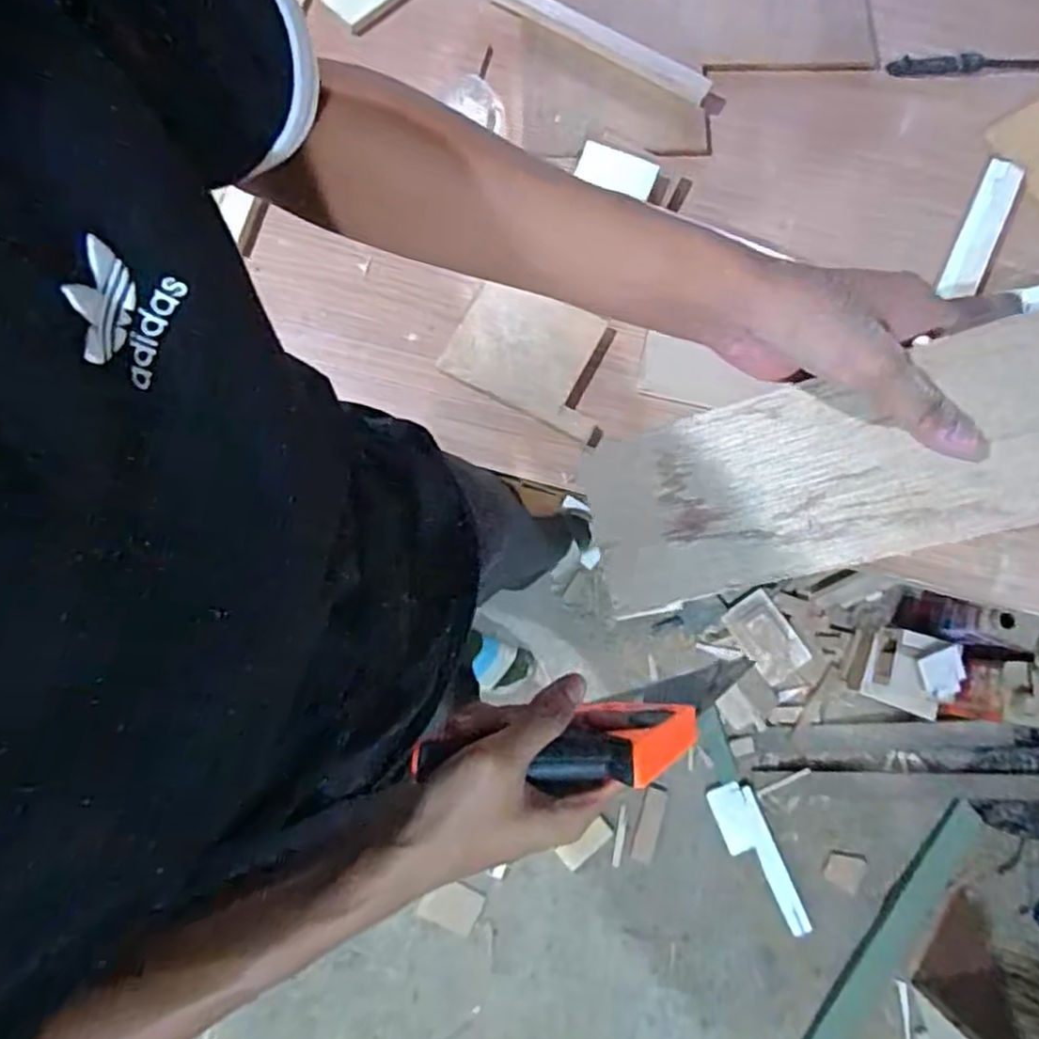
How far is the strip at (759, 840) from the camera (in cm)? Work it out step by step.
Endpoints: (728, 782), (796, 937)
Real span: about 31.2 cm
Span in pixels = sqrt((796 - 728)^2 + (937 - 782)^2) = 169 px
Focal length: about 710 px
Depth = focal length * real span / span in pixels = 710 * 31.2 / 169 = 131.1 cm
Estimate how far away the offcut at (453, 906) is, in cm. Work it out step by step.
Endpoints: (422, 898), (477, 923)
Real span: about 11.2 cm
Span in pixels = sqrt((477 - 422)^2 + (923 - 898)^2) = 60 px
Depth = focal length * real span / span in pixels = 710 * 11.2 / 60 = 132.5 cm
